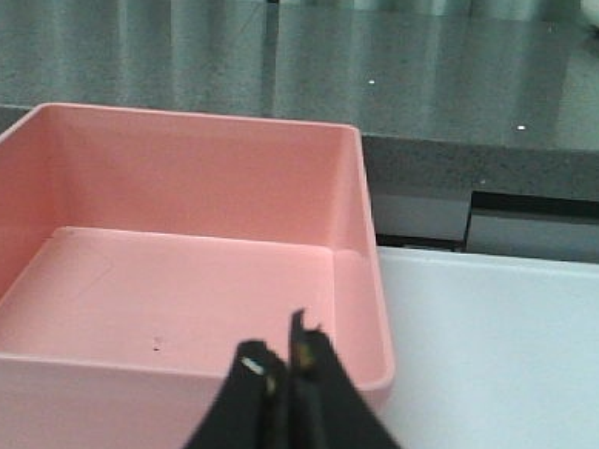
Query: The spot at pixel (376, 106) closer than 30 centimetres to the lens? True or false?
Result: false
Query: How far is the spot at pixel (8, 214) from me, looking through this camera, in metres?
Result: Close to 0.493 metres.
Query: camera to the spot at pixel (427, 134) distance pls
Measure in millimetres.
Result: Looks like 584 millimetres.
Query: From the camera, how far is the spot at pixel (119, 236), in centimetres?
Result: 58.1 centimetres, roughly.
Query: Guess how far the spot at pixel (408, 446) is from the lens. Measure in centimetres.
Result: 40.1 centimetres from the camera.
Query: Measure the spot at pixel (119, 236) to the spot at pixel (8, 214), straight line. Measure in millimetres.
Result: They're about 103 millimetres apart.
